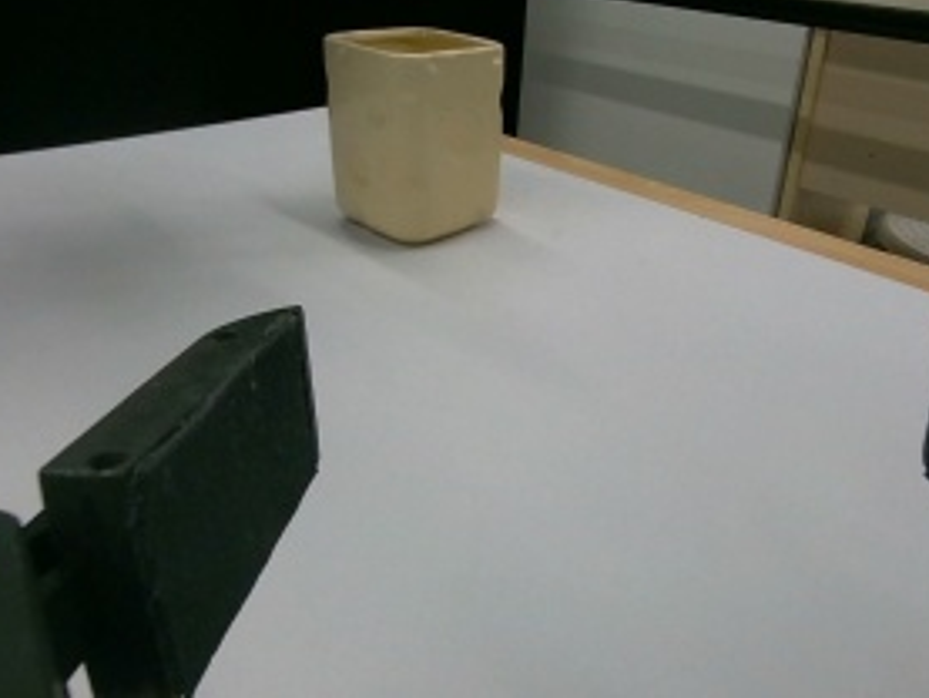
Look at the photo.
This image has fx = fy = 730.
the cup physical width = 94 mm
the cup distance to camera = 376 mm
